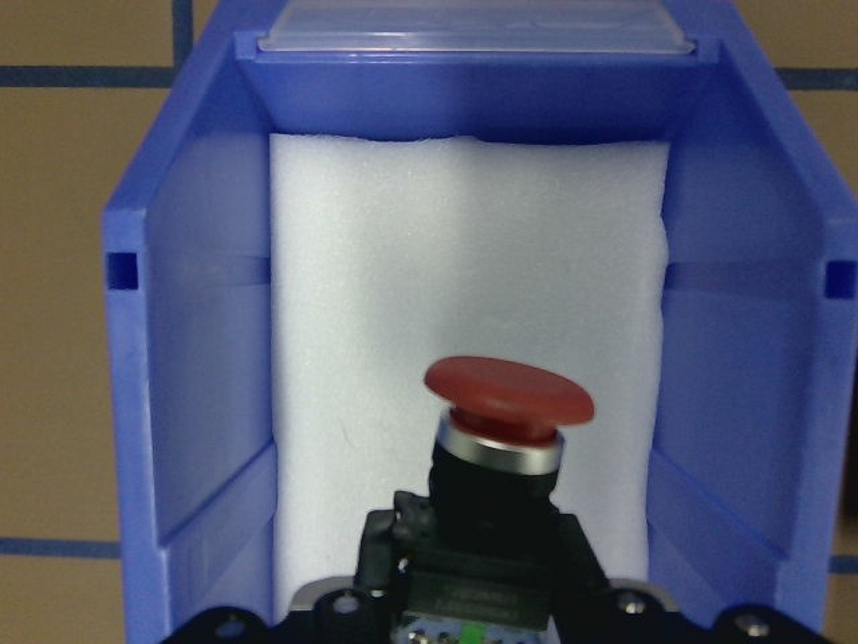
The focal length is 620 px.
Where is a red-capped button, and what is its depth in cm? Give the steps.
Position in the image: (504, 401)
Edge pixels: (425, 383), (588, 419)
Size in the image = sqrt((588 - 425)^2 + (419 - 383)^2) = 167 px
Actual size: about 4.3 cm
Depth = focal length * actual size / size in the image = 620 * 4.3 / 167 = 16.0 cm
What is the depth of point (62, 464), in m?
0.312
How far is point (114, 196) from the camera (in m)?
0.171
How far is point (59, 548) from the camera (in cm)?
31.6
